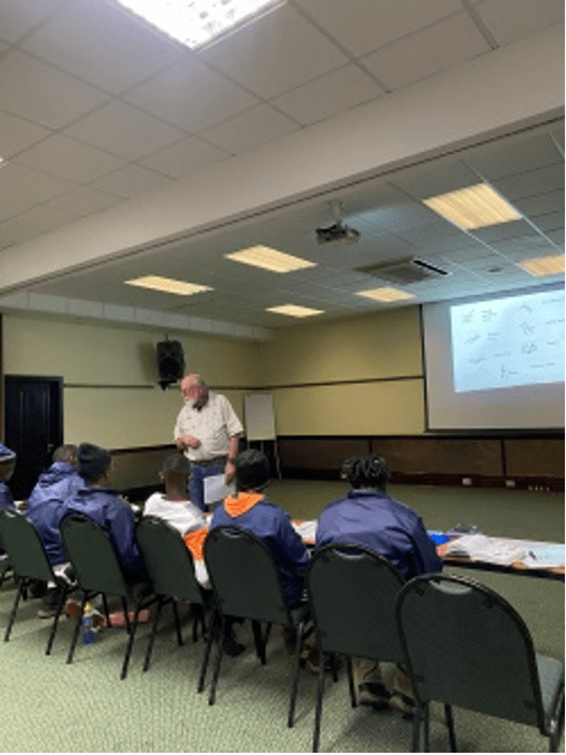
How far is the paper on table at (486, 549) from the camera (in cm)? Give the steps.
Edges: (447, 543), (525, 557)
True size ≈ 34.0 cm
Apparent size = √((525 − 447)² + (557 − 543)²) = 79 px
Focal length ≈ 560 px
Depth = focal length × true size ÷ apparent size = 560 × 34.0 ÷ 79 = 241.0 cm
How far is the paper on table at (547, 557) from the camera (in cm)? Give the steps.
Edges: (526, 555), (564, 555)
True size ≈ 15.0 cm
Apparent size = 564 − 526 = 38 px
Depth = focal length × true size ÷ apparent size = 560 × 15.0 ÷ 38 = 221.1 cm
